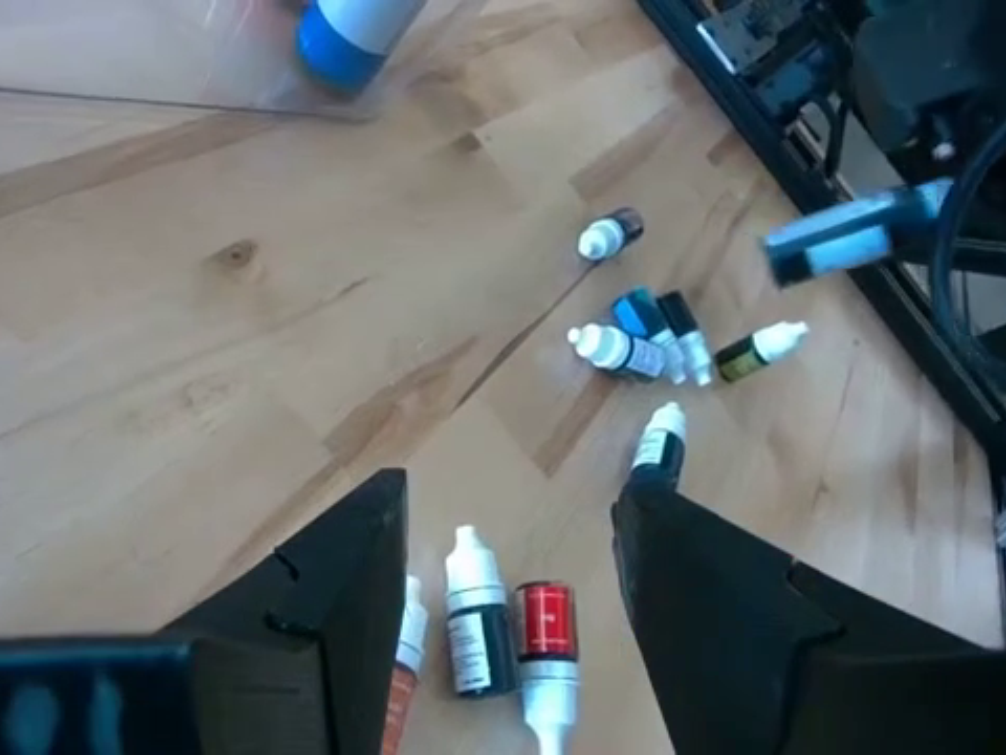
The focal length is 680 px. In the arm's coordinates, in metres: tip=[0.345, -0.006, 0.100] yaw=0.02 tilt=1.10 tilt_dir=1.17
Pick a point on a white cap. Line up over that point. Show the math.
White cap: pixel (476, 588)
Where the gripper would land: (240, 640)
Error right in the picture: about 0.064 m
Error up in the picture: about 0.022 m
Picture right, in the arm's axes = (cos(yaw), sin(yaw)) = (cos(0.02), sin(0.02)) = (1.000, 0.020)
Picture up, in the arm's axes = (-sin(yaw), cos(yaw)) = (-0.020, 1.000)
Move = error right * picture right + error up * picture up = 0.064 * (1.000, 0.020) + 0.022 * (-0.020, 1.000) = (0.064, 0.023) m
New position = tip + move = (0.345, -0.006) + (0.064, 0.023) = (0.409, 0.017) m
Distance to move = sqrt(0.064^2 + 0.023^2) = 0.068 m
Lined up before moving (within 0.02 m)? 0.068 >= 0.02, so no
